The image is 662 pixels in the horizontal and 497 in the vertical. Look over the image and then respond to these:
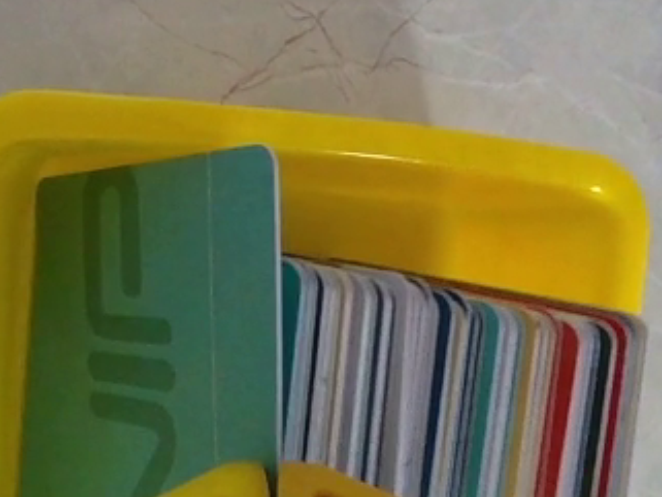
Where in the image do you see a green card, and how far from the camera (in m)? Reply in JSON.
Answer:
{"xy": [157, 328], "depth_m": 0.099}

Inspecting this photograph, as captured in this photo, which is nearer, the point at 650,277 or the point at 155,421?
the point at 155,421

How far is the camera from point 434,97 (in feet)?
0.485

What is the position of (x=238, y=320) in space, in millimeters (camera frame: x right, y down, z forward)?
(-11, 8, 91)

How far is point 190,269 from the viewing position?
0.315 feet

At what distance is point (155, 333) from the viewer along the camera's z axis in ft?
0.327

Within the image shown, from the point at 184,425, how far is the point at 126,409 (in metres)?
0.011

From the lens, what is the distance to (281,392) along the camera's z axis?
88 mm

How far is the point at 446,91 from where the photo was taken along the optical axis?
14.9 cm

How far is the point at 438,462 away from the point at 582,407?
22mm

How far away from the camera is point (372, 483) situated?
3.96 inches

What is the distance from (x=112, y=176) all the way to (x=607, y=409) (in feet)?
0.239

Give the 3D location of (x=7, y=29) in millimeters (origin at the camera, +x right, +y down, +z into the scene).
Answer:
(-51, -35, 123)

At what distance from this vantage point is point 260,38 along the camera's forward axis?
0.136 meters

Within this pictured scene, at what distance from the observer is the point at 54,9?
0.408ft

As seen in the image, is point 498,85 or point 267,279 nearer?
point 267,279

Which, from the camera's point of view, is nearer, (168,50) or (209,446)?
(209,446)
